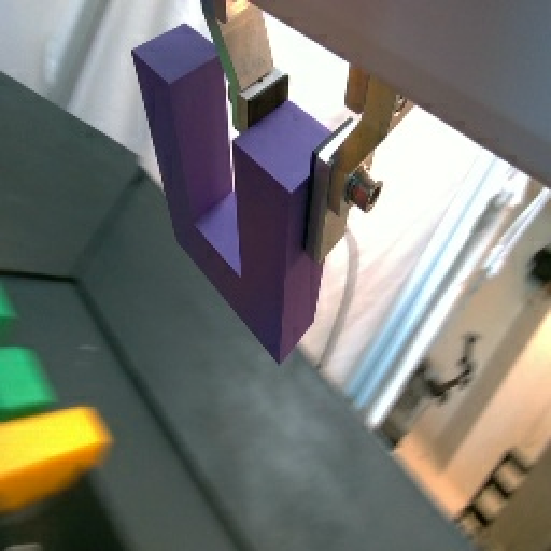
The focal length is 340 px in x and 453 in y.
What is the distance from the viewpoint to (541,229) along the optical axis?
13.548 feet

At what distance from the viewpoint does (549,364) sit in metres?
3.575

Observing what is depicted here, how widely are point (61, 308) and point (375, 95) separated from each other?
508 millimetres

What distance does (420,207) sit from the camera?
0.540m

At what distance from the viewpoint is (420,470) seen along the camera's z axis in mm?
3612

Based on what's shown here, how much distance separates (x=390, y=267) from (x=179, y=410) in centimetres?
36.9

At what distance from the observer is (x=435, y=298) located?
0.499 meters

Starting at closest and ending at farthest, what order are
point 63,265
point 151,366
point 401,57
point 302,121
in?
1. point 401,57
2. point 302,121
3. point 151,366
4. point 63,265

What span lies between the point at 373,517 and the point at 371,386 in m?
0.146

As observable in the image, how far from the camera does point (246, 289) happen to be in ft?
0.584

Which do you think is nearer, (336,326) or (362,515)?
(362,515)

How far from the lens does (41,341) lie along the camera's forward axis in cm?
41.3

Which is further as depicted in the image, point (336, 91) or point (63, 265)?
point (336, 91)

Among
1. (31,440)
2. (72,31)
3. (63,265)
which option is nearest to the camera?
(31,440)

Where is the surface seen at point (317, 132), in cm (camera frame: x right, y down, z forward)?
(1.9, -4.2, 12.9)

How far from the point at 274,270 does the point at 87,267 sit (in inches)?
19.85

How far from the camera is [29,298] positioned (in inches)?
17.70

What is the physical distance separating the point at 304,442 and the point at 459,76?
43.4 centimetres

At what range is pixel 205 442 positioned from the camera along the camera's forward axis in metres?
0.439

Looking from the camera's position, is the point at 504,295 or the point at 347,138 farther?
the point at 504,295

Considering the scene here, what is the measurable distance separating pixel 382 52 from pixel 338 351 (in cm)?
53.5

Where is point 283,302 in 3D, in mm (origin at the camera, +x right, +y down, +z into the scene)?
(6, 8, 156)

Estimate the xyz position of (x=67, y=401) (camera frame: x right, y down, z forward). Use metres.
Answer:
(-0.227, 0.105, 0.377)
